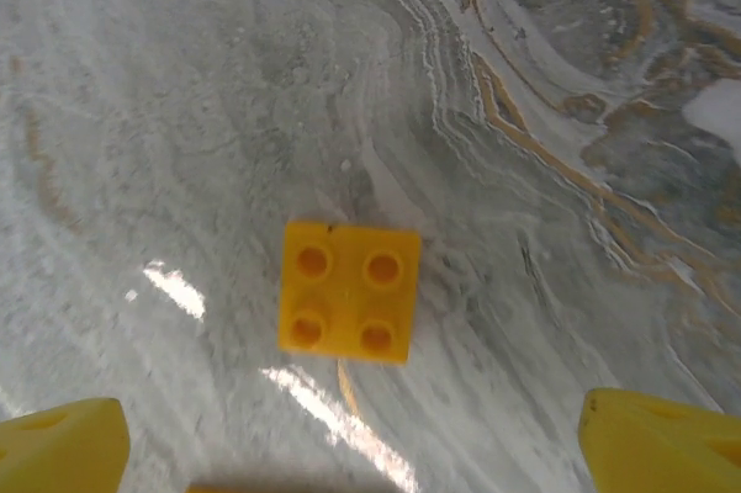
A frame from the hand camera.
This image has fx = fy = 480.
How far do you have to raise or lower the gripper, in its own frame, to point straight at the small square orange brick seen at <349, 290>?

1.3 cm up

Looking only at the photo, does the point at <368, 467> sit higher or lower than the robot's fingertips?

lower

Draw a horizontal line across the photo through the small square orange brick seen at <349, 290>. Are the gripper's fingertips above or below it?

below

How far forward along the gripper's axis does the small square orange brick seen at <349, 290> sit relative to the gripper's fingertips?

about 2.5 cm

